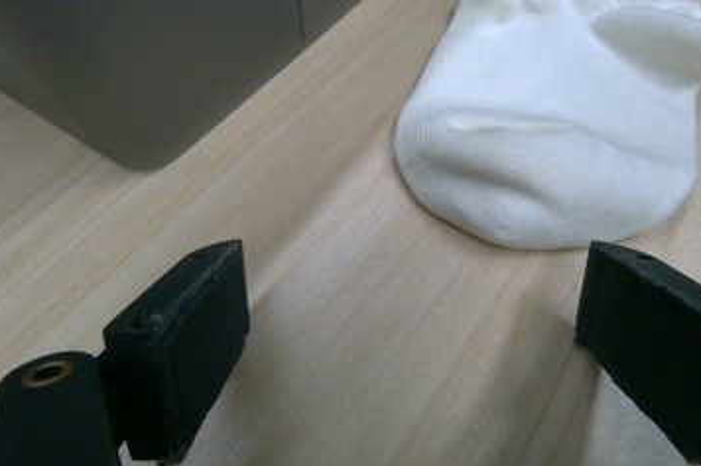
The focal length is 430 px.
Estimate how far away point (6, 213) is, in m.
0.12
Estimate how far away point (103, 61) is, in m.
0.09
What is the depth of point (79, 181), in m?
0.12
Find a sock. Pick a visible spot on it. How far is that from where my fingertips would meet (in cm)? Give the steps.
Where the fingertips would meet: at (412, 264), depth: about 11.4 cm
Sock: at (560, 122), depth: about 12.2 cm
Ahead = object depth - fingertip depth = 12.2 - 11.4 = 0.8 cm
Right of the fingertips: about 4.3 cm
Down from the fingertips: about -4.0 cm
Straight-line distance = sqrt(ahead^2 + right^2 + down^2) = sqrt(0.8^2 + 4.3^2 + (-4.0)^2) = 5.9 cm
